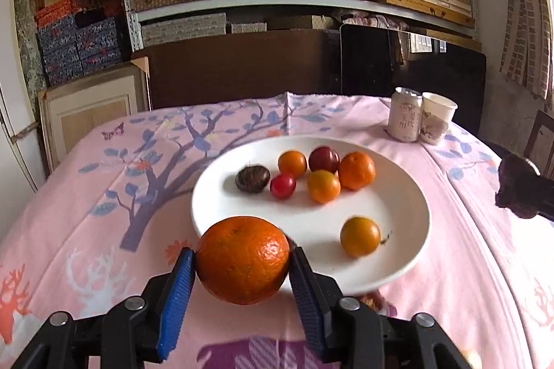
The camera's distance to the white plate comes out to 0.26 m.
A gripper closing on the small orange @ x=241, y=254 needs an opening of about 0.04 m.
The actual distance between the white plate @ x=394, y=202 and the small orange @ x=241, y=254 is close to 0.24 m.
